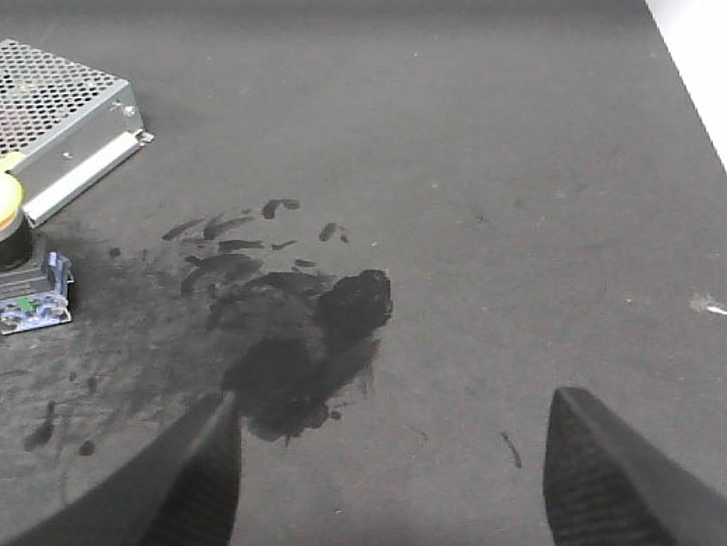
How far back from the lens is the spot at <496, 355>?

0.332m

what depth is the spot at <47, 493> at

0.298m

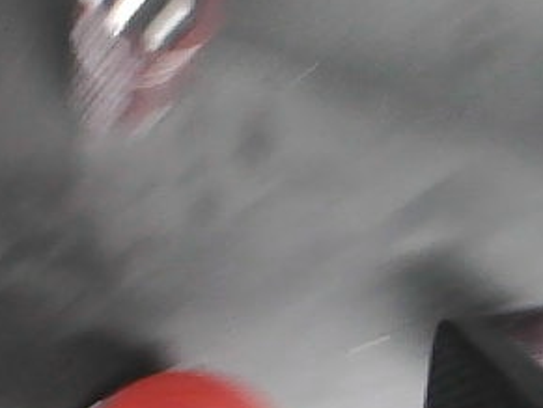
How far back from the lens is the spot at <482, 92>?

0.272m

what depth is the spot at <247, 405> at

0.167m

